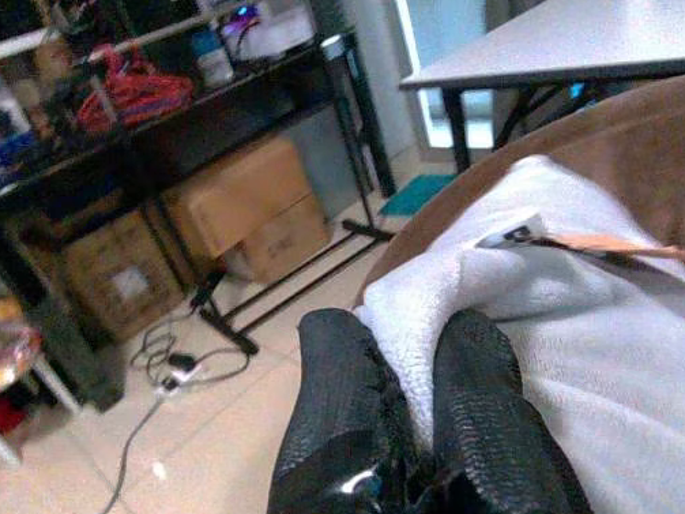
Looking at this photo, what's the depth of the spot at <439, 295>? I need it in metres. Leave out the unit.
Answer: 0.082
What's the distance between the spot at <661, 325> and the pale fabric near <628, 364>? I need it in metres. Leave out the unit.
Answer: 0.020
